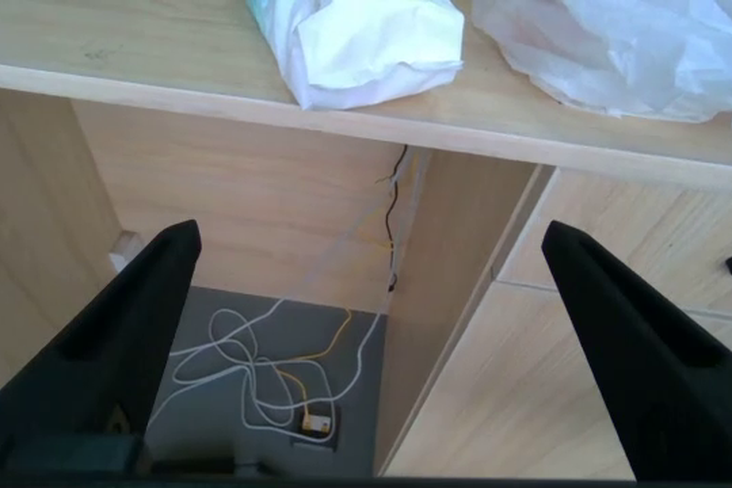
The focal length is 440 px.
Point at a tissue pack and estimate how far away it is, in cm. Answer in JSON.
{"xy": [357, 49], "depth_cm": 26.7}
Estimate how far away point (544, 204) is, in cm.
34.2
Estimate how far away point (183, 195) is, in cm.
98.6
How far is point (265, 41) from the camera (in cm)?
36.2
